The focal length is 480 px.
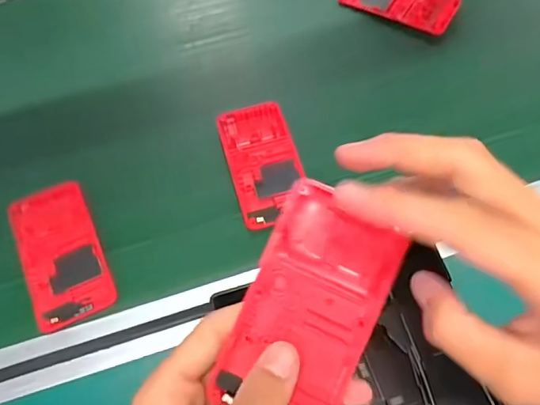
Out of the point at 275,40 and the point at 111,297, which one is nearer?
the point at 111,297

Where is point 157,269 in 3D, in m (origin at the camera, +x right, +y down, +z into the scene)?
(-0.273, 0.163, 1.170)

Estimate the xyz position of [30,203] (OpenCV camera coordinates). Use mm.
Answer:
(-207, 1, 415)

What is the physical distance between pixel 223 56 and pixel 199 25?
104mm

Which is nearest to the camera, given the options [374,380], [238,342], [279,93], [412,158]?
[412,158]

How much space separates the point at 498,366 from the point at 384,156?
0.338 ft

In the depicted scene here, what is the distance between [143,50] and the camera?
1.073 meters

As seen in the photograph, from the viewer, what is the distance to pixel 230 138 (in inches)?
17.43

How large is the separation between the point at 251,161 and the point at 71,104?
0.732 meters

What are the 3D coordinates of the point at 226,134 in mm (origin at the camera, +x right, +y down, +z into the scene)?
(-40, -63, 445)

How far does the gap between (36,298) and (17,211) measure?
8.2 centimetres

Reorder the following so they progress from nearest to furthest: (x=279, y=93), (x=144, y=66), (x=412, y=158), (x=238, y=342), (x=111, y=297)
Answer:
1. (x=412, y=158)
2. (x=238, y=342)
3. (x=111, y=297)
4. (x=144, y=66)
5. (x=279, y=93)

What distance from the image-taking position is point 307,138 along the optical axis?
1301 mm

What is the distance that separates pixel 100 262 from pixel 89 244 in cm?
1.9

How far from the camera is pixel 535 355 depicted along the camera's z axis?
200 millimetres

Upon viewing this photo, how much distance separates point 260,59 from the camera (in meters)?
1.296

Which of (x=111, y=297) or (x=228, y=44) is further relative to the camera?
(x=228, y=44)

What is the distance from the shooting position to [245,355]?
0.775 feet

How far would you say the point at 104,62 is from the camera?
1034 mm

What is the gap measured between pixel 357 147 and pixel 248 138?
246 millimetres

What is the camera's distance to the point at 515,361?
0.204 m

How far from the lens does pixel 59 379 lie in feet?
1.438

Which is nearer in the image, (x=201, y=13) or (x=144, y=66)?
(x=144, y=66)
